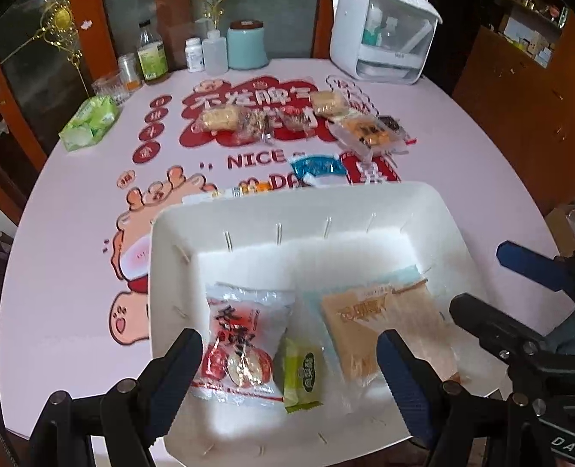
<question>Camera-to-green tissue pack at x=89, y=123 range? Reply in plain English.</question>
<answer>41 cm or so.</answer>
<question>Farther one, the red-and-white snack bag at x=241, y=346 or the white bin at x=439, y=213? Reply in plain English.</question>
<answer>The white bin is more distant.</answer>
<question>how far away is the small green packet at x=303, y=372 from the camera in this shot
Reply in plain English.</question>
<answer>Looks like 22 cm.</answer>
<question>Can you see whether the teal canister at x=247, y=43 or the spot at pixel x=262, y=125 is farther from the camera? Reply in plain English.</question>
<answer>The teal canister at x=247, y=43 is further.</answer>
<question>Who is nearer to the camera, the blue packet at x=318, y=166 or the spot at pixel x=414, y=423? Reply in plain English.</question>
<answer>The spot at pixel x=414, y=423, by the look of it.</answer>
